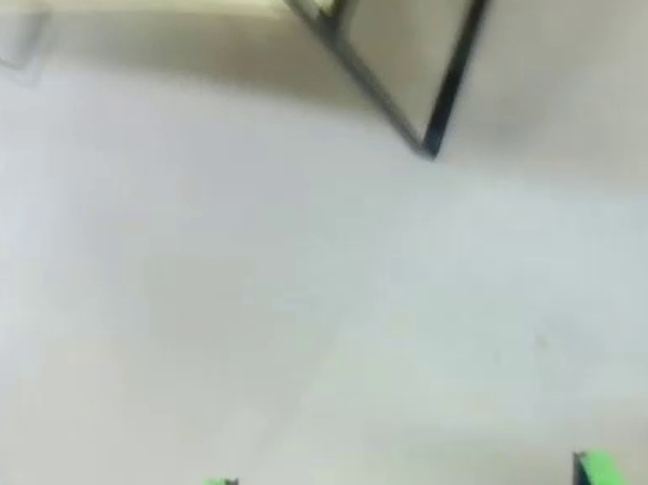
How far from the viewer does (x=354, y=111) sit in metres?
0.376

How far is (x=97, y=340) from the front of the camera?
44.4 cm

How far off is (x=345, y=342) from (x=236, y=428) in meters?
0.098

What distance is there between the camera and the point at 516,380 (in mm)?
313

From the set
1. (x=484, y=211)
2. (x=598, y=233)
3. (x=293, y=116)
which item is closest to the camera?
(x=598, y=233)

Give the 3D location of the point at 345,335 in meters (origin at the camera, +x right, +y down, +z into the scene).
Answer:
(0.013, 0.056, 0.359)

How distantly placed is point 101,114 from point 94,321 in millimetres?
168

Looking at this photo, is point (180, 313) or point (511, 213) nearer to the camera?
point (511, 213)

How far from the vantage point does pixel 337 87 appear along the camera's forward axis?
384mm

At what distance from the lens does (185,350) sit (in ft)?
1.334

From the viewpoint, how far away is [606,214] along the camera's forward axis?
1.000 ft

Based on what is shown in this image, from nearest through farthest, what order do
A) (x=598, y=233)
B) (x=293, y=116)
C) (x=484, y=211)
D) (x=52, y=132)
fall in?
(x=598, y=233), (x=484, y=211), (x=293, y=116), (x=52, y=132)

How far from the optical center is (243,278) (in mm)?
393

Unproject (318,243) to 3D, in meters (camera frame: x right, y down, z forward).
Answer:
(-0.003, 0.000, 0.374)

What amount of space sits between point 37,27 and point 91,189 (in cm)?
21.0

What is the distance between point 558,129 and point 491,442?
0.183 m

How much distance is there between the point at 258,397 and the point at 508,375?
0.160 meters

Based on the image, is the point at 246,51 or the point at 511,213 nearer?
the point at 511,213

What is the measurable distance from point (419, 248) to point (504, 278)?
5.3cm

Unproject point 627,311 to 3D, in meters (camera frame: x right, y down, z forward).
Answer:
(0.162, 0.035, 0.293)

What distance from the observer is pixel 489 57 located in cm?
34.4

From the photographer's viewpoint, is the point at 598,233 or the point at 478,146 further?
the point at 478,146

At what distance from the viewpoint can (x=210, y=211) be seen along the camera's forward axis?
16.19 inches
